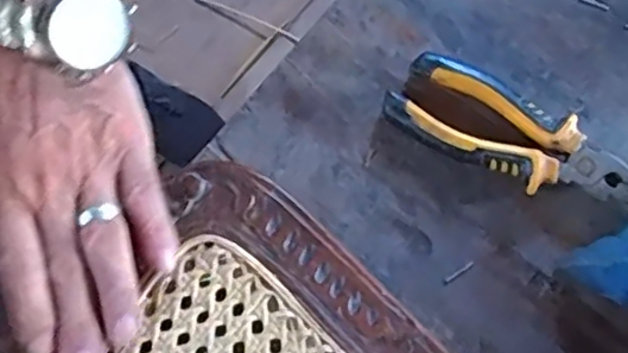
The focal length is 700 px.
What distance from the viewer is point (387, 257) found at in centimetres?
40.8

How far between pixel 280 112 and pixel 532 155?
0.151 metres

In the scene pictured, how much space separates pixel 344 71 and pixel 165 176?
0.122 metres

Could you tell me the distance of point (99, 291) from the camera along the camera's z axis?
37.0 centimetres

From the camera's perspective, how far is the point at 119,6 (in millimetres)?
371

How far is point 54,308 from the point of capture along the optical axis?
36.6 cm

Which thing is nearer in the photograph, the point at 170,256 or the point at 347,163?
the point at 170,256

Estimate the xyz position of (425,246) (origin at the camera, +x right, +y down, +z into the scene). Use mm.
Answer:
(66, 41, 407)

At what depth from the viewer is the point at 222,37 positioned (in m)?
1.178

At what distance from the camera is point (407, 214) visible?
41.2 centimetres

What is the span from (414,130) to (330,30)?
0.274 feet

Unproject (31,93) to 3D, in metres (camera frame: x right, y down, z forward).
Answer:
(-0.136, -0.041, 0.359)

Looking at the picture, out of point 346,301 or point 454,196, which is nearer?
point 346,301

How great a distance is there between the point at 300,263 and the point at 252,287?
1.11 inches

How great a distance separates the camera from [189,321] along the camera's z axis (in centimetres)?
37.7

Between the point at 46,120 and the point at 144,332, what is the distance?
11.7 cm

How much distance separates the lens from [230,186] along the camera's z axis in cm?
39.0

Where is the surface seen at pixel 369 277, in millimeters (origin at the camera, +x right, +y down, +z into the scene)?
(30, 53, 370)

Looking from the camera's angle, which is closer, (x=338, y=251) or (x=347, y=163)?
(x=338, y=251)

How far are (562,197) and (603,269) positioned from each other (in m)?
0.049

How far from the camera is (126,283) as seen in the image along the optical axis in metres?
0.366
